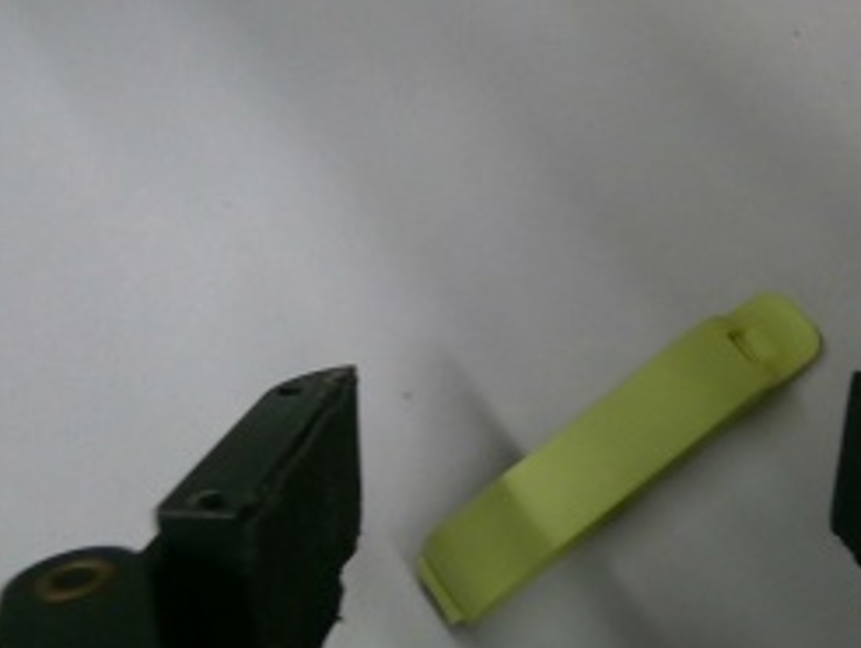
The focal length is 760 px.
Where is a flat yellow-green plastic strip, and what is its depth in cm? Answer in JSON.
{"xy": [624, 457], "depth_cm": 10.6}
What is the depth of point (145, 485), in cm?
12.6
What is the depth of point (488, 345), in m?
0.125
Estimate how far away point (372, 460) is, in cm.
12.2
